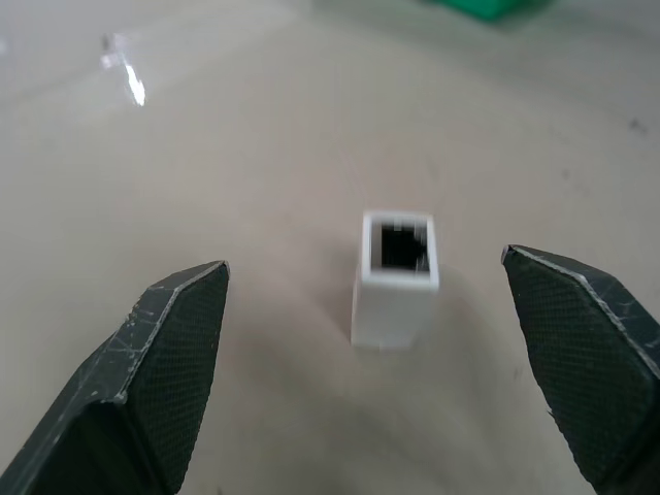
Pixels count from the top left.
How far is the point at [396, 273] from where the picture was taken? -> about 0.087 m
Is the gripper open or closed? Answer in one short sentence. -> The gripper is open.
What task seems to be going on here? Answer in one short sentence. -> The gripper seems to be lining up to pick up a small white hollow block.
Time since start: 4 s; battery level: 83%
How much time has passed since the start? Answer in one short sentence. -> 4 s have passed since the start.
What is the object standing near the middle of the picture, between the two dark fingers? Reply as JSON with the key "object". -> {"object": "small white rectangular block with a dark opening in its top"}
